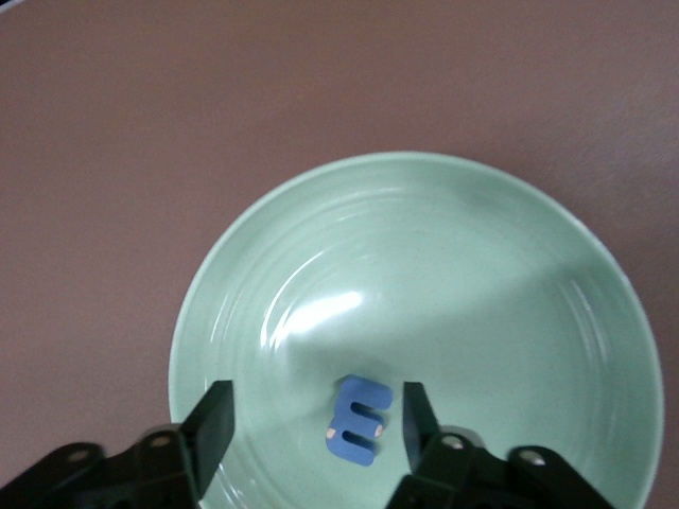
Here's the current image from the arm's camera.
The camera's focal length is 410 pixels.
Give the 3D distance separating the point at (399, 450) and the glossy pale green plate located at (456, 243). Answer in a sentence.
Going straight from the point at (399, 450) to the glossy pale green plate located at (456, 243) covers 99 mm.
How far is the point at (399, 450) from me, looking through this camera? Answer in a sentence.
The camera is separated from the point at (399, 450) by 190 mm.
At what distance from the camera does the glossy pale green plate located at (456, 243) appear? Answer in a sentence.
As far as I can tell, the glossy pale green plate located at (456, 243) is 184 mm from the camera.
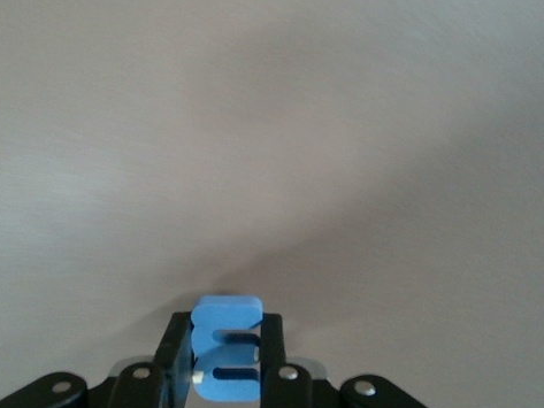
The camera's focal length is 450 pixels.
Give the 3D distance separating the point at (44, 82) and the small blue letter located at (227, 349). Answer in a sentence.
Going straight from the point at (44, 82) to the small blue letter located at (227, 349) covers 120 mm.
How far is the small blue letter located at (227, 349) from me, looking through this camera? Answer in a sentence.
The camera is separated from the small blue letter located at (227, 349) by 160 mm.
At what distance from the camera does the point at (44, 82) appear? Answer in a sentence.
As far as I can tell, the point at (44, 82) is 161 mm from the camera.
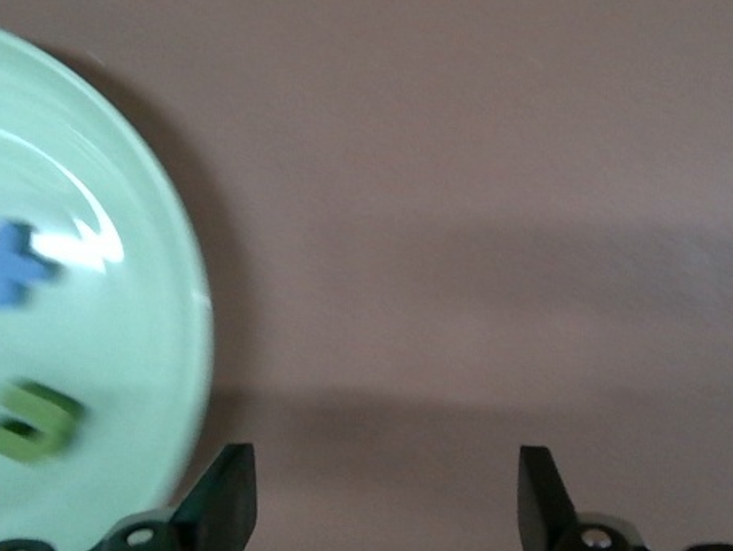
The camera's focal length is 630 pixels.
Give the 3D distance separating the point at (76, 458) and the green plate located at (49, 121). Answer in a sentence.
Going straight from the point at (76, 458) to the green plate located at (49, 121) covers 113 mm.
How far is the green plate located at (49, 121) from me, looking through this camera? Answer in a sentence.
The camera is separated from the green plate located at (49, 121) by 211 mm.
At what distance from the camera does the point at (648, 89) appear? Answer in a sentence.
As far as I can tell, the point at (648, 89) is 217 mm from the camera.
